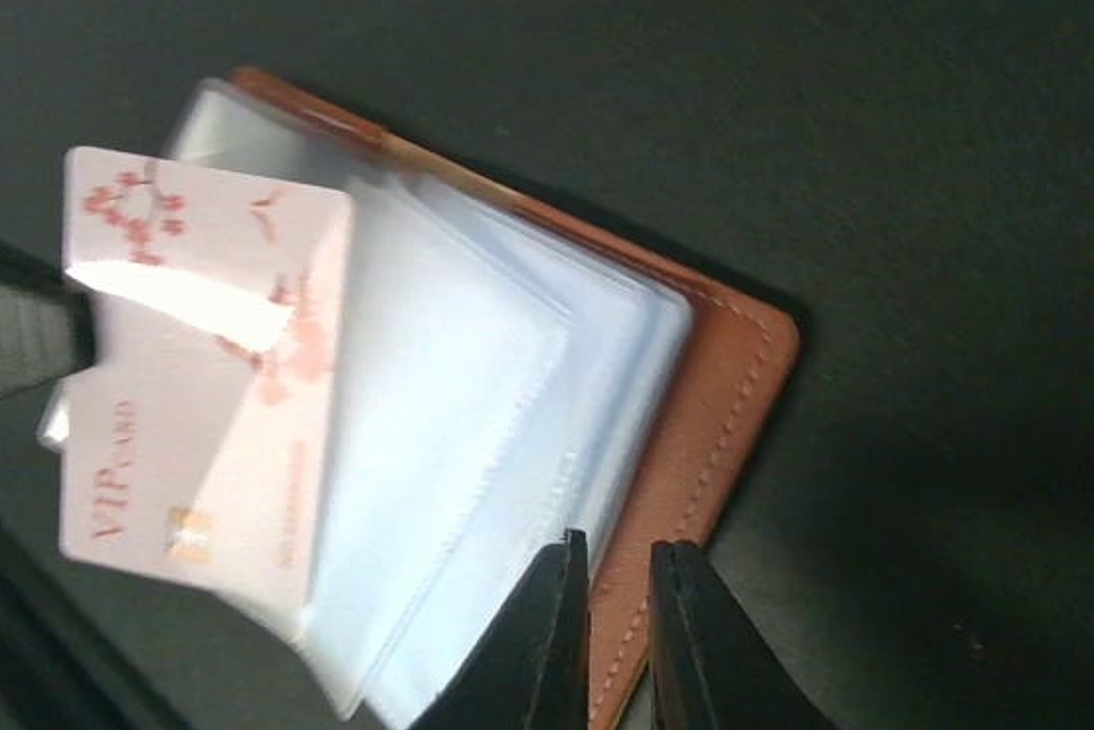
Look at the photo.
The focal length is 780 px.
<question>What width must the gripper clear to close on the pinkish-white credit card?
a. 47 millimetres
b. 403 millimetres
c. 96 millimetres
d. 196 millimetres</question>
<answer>a</answer>
